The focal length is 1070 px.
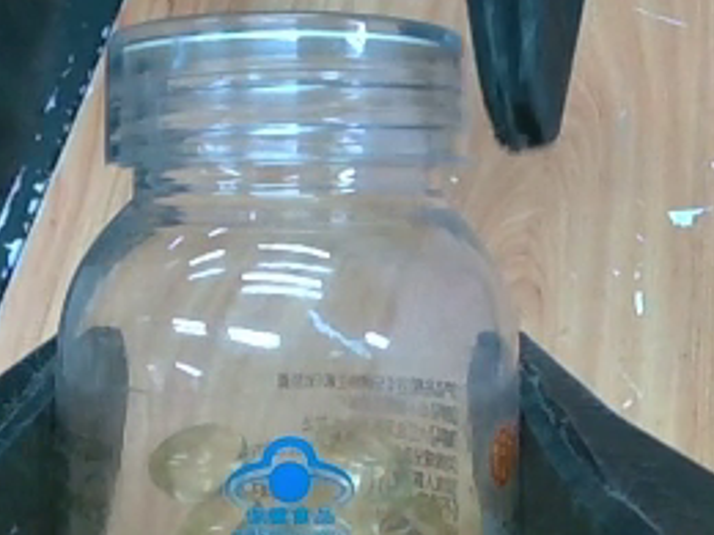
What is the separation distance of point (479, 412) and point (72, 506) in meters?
0.041

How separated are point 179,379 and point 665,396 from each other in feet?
0.963

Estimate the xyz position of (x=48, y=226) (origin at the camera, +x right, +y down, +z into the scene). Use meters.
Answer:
(-0.106, -0.014, 0.365)

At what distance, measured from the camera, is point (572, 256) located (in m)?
0.383

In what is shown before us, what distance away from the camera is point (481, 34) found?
101mm

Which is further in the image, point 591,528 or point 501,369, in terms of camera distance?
point 501,369

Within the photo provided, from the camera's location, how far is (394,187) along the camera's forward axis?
0.103 metres

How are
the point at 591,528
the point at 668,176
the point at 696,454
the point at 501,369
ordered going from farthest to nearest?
1. the point at 668,176
2. the point at 696,454
3. the point at 501,369
4. the point at 591,528

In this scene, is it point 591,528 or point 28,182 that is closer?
point 591,528

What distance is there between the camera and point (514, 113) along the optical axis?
104 millimetres

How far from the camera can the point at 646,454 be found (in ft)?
0.323

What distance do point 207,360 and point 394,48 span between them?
0.114ft

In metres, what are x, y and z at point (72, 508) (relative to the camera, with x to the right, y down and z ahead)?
(-0.028, 0.024, 0.105)

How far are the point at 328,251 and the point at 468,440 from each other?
0.073 ft

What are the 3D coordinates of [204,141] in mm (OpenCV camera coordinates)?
(-15, -12, 102)

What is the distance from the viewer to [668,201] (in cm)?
39.8

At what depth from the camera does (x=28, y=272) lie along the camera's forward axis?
35.7cm

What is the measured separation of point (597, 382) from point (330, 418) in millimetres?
281

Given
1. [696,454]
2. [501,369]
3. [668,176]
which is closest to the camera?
[501,369]

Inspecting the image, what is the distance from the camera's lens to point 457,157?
0.365ft

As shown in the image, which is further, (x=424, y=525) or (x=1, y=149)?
(x=1, y=149)

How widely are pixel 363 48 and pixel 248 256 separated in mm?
23

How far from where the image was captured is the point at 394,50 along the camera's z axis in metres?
0.103
